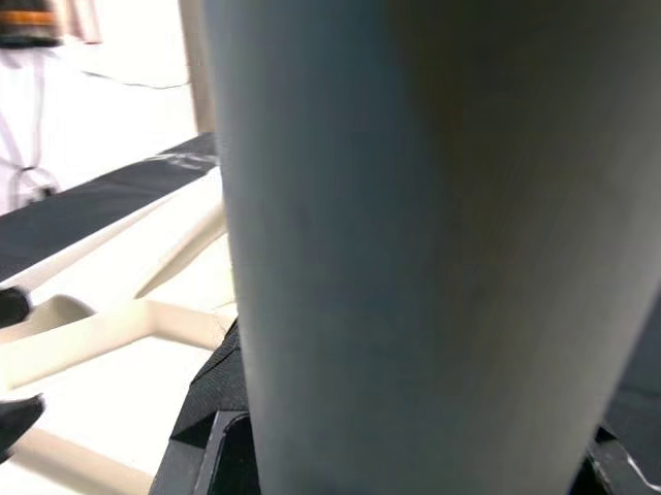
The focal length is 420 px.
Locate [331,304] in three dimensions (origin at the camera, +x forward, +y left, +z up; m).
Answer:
(0.048, 0.000, -0.007)

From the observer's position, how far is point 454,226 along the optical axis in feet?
0.137

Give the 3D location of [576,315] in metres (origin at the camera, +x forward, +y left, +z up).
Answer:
(0.047, -0.028, -0.008)

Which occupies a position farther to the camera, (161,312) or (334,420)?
(161,312)

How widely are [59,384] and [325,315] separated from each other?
27.4 centimetres

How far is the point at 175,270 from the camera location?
1.058 feet

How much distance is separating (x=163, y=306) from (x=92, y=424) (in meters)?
0.087

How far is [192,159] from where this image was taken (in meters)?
0.592

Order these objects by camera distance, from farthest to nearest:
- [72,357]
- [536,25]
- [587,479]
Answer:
1. [72,357]
2. [587,479]
3. [536,25]

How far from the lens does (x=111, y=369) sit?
263mm

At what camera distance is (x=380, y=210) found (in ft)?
0.139

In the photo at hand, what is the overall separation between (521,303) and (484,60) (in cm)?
2.5

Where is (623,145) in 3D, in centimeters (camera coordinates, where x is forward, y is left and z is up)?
(4.1, -2.8, 0.9)

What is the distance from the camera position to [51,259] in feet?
0.944

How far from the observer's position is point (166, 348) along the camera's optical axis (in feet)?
0.910

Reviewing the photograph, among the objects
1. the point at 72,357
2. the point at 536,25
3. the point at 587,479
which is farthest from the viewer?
the point at 72,357

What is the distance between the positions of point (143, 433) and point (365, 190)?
0.772 feet

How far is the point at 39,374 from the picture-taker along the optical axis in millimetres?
260

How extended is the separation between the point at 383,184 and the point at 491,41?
1.5 centimetres

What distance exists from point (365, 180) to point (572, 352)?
0.033 m

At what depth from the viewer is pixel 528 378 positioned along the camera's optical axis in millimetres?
49

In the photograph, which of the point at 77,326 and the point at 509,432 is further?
the point at 77,326
